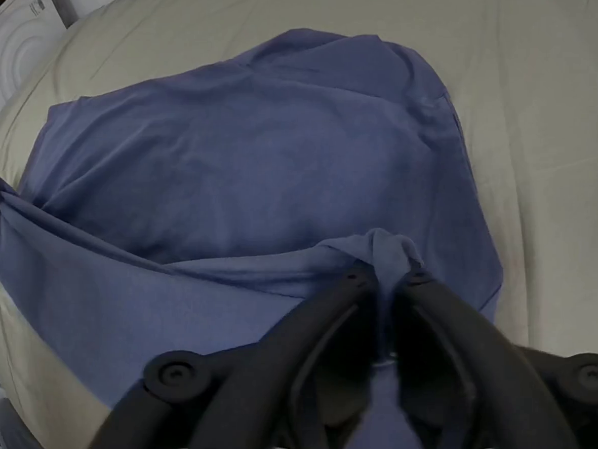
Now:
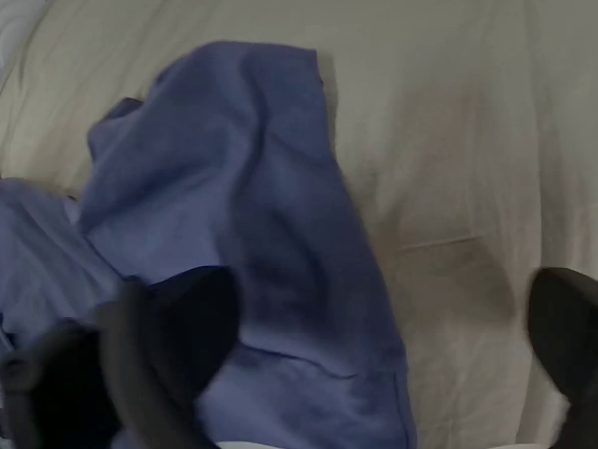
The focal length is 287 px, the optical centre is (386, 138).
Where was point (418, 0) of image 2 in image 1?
[444, 66]
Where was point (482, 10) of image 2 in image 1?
[484, 74]
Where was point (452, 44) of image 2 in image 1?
[464, 93]
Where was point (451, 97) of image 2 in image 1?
[464, 121]
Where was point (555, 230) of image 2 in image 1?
[525, 194]
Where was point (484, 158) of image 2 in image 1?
[482, 153]
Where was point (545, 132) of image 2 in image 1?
[518, 142]
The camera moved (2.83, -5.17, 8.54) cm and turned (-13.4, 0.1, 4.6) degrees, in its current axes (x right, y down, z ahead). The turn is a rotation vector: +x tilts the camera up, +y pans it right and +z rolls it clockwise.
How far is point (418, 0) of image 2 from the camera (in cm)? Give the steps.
Match in image 1: (444, 66)
Lens distortion: too large to triangulate
Depth ≈ 16.3 cm
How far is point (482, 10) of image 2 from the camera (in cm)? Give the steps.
Match in image 1: (484, 74)
Lens distortion: too large to triangulate
Depth ≈ 15.5 cm
